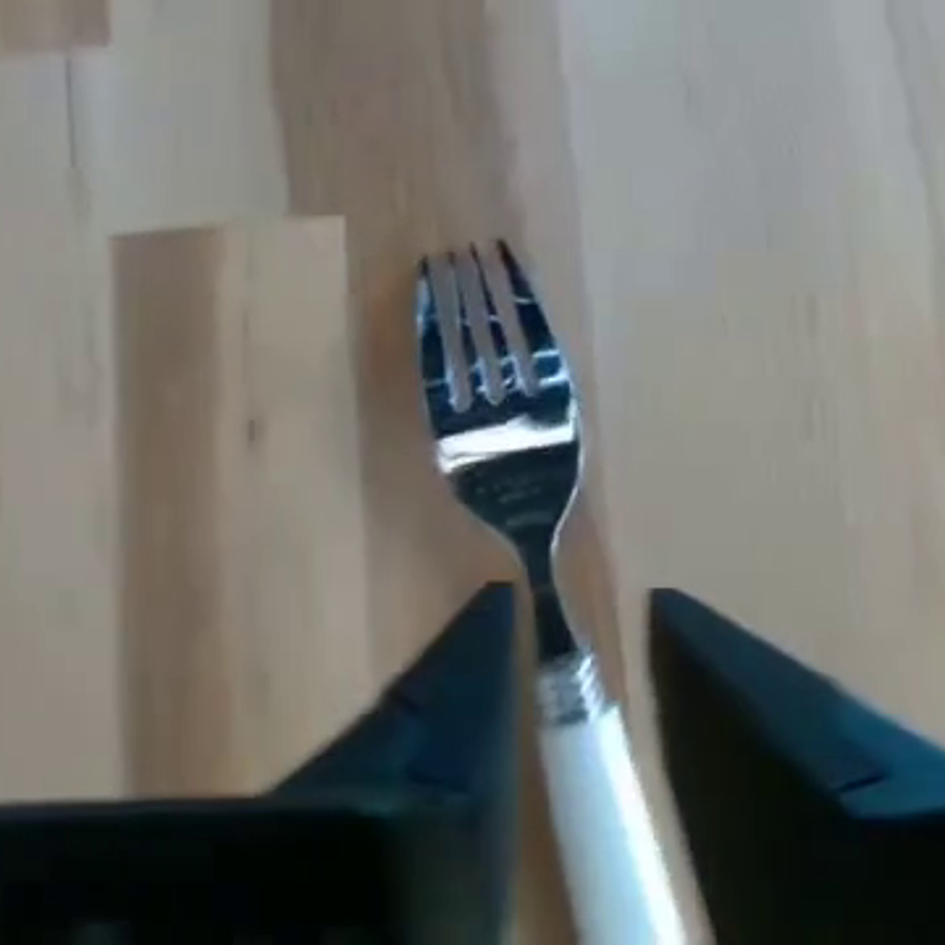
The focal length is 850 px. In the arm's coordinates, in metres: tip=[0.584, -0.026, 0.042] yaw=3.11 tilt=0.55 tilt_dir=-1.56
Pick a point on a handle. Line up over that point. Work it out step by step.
Handle: pixel (581, 773)
Spot straight below the gripper: (590, 622)
Gap right in the image ~ -0.002 m
Gap up in the image ~ -0.023 m
Image right, in the arm's axes = (cos(yaw), sin(yaw)) = (cos(3.11), sin(3.11)) = (-1.000, 0.032)
Image up, in the arm's axes = (-sin(yaw), cos(yaw)) = (-0.032, -1.000)
Move = gap right * image right + gap up * image up = -0.002 * (-1.000, 0.032) + (-0.023) * (-0.032, -1.000) = (0.003, 0.023) m
Target = tip + move = (0.584, -0.026) + (0.003, 0.023) = (0.587, -0.003) m
Distance to move = sqrt(0.003**2 + 0.023**2) = 0.023 m
Lined up before the move (within 0.02 m)? 0.023 >= 0.02, so no
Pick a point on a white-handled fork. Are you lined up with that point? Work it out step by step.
White-handled fork: pixel (505, 418)
Spot straight below the gripper: (590, 622)
Gap right in the image ~ -0.014 m
Gap up in the image ~ 0.032 m
Image right, in the arm's axes = (cos(yaw), sin(yaw)) = (cos(3.11), sin(3.11)) = (-1.000, 0.032)
Image up, in the arm's axes = (-sin(yaw), cos(yaw)) = (-0.032, -1.000)
Move = gap right * image right + gap up * image up = -0.014 * (-1.000, 0.032) + 0.032 * (-0.032, -1.000) = (0.013, -0.032) m
Target = tip + move = (0.584, -0.026) + (0.013, -0.032) = (0.597, -0.058) m
Distance to move = sqrt(0.013**2 + (-0.032)**2) = 0.035 m
Lined up (within 0.02 m)? 0.035 >= 0.02, so no
